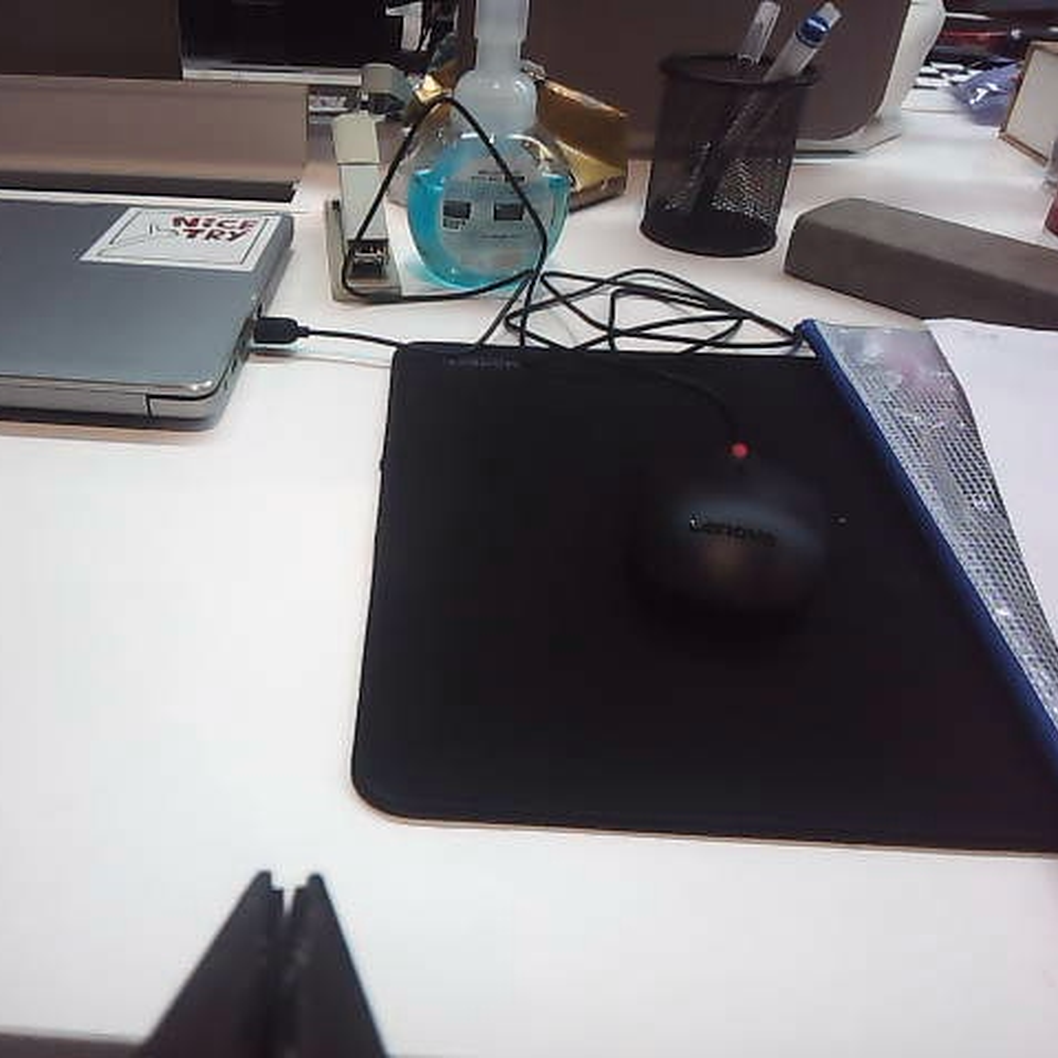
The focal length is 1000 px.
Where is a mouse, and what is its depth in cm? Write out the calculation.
Position in the image: (732, 530)
Endpoints: (635, 523), (824, 535)
Apparent size = √((824 − 635)² + (535 − 523)²) = 189 px
Actual size ≈ 5.8 cm
Distance = focal length × actual size ÷ apparent size = 1000 × 5.8 ÷ 189 = 30.7 cm
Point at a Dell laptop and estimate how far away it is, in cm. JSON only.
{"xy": [12, 307], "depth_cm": 46.6}
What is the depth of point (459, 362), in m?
0.471
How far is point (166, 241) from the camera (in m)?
0.542
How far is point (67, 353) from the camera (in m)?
0.427
